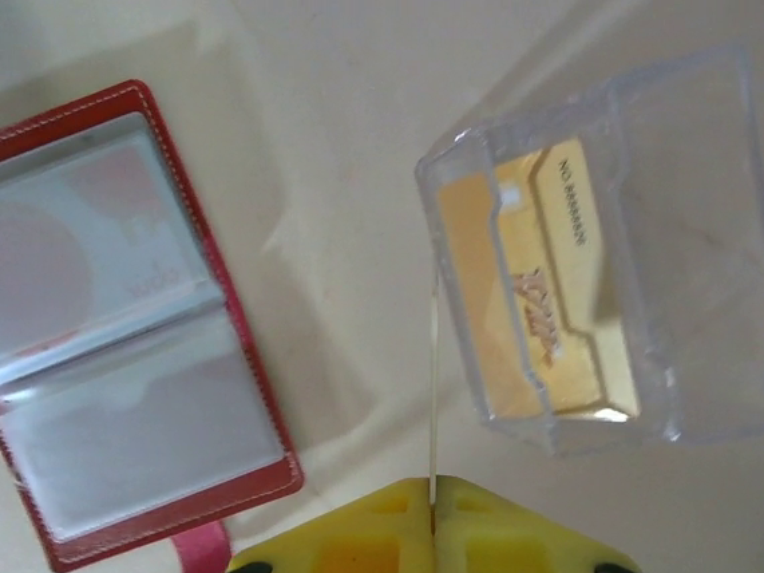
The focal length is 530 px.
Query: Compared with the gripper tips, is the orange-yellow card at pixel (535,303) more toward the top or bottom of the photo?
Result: top
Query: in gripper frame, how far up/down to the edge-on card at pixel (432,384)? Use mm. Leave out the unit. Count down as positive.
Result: 41
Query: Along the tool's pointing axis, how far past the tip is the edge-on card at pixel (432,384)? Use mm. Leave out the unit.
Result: 99
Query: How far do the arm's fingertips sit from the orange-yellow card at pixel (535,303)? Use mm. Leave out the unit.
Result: 92
